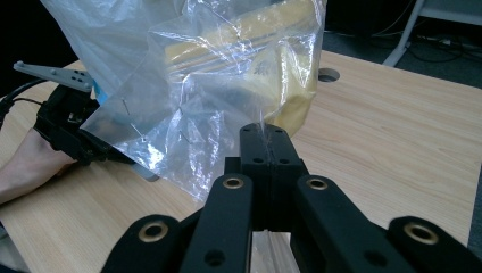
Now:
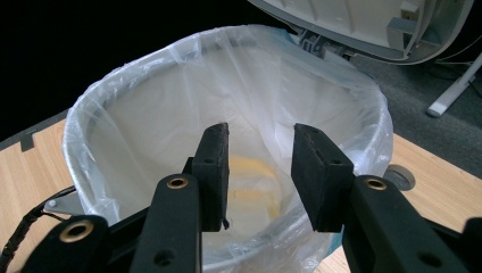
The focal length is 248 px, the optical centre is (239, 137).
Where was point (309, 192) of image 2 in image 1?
on the gripper
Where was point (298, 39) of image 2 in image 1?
out of view
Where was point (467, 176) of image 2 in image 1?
[379, 66]
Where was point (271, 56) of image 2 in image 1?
out of view
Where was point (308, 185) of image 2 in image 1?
on the gripper
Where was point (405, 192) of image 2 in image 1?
[333, 83]
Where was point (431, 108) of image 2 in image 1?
hidden
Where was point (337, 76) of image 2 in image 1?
out of view
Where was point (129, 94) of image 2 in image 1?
out of view
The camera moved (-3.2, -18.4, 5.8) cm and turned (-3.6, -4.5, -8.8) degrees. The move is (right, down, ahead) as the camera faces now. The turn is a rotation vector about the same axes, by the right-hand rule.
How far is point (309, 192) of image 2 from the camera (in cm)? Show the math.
In image 1: it moves with the camera, so can't triangulate
Estimated depth ≈ 8.9 cm
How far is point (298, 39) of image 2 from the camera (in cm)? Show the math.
In image 1: out of view, so can't triangulate
Estimated depth ≈ 21.8 cm
